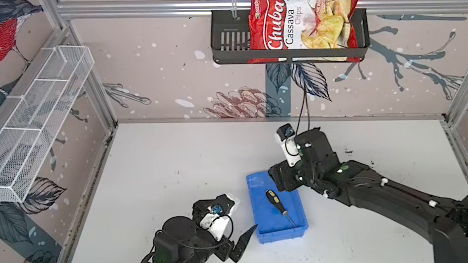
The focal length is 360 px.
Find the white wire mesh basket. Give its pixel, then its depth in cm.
(10, 165), 71.7 cm
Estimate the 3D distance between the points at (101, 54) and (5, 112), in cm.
39.2
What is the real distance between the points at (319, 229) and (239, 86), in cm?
52.8
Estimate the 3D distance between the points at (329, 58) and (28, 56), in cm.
74.7
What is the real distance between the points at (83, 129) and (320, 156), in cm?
80.1
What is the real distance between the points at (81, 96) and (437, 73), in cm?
112.4
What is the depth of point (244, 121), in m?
1.275
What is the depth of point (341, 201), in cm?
67.5
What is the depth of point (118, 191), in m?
1.058
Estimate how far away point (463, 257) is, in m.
0.490
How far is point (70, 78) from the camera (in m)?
0.831
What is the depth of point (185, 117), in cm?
127.0
